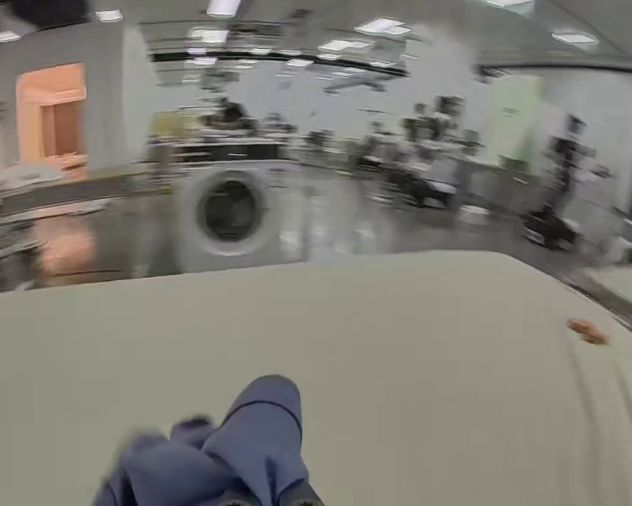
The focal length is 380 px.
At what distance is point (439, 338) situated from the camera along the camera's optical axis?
0.683 meters

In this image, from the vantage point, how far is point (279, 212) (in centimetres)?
212.8

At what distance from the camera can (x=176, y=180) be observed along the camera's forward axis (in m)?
1.871

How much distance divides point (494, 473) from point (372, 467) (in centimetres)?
15.9

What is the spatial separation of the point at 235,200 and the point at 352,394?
1726 millimetres

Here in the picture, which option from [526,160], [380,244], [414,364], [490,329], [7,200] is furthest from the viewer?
[526,160]

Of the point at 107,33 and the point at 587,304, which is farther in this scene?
the point at 107,33

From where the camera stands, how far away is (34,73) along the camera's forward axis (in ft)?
16.219

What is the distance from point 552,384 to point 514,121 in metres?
5.547

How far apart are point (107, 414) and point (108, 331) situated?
0.238m

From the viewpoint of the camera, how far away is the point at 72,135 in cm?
553.3

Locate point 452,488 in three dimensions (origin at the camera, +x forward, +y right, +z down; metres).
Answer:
(0.360, 0.167, 0.262)

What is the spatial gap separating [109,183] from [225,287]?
128.5cm

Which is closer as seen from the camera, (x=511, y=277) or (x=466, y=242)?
(x=511, y=277)

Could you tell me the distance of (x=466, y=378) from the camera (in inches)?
22.43

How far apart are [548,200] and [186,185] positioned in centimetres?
399.4

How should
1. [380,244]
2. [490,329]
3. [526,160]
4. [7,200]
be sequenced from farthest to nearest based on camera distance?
1. [526,160]
2. [380,244]
3. [7,200]
4. [490,329]

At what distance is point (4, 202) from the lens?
147.9cm

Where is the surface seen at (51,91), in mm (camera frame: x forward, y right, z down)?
(5176, -4433, -3057)

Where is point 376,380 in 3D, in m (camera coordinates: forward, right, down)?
(0.552, 0.097, 0.192)

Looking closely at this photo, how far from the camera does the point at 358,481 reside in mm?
367

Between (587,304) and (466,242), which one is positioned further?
(466,242)

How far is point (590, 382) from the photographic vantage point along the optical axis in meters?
0.564
